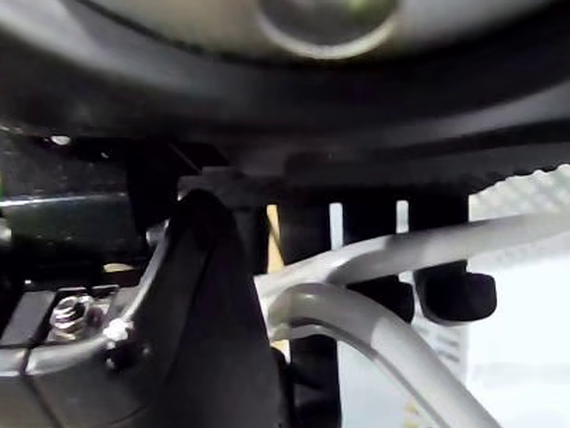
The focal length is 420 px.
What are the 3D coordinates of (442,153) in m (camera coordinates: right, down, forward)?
(0.022, -0.008, 0.062)

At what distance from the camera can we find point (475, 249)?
0.114 m

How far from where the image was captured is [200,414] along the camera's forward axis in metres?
0.058

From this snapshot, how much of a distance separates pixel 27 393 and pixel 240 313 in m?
0.032

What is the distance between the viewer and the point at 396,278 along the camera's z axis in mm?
124

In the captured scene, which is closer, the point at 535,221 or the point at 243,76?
the point at 243,76

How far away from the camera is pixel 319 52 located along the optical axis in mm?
51

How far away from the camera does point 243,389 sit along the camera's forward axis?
68 mm

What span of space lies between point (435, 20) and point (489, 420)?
9.7 centimetres

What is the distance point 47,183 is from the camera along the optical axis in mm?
61

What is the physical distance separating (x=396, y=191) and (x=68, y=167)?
0.240 feet

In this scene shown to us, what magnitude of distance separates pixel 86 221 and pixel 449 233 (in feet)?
0.278

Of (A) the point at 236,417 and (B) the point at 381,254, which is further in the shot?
(B) the point at 381,254

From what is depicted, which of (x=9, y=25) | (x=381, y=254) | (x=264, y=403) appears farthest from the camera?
(x=381, y=254)

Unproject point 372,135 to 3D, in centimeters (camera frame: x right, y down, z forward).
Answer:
(1.1, -1.0, 5.5)

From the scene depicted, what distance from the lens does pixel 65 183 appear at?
61 millimetres

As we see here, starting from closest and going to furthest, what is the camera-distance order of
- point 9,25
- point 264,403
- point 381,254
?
point 9,25 < point 264,403 < point 381,254

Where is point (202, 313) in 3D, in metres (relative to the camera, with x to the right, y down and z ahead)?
(-0.012, 0.015, 0.061)

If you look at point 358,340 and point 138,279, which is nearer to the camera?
point 138,279

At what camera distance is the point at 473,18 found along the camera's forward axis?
0.049 metres

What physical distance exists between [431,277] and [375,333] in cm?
5.3

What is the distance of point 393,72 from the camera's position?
0.053 meters

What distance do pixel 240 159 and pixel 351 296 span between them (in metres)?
0.052
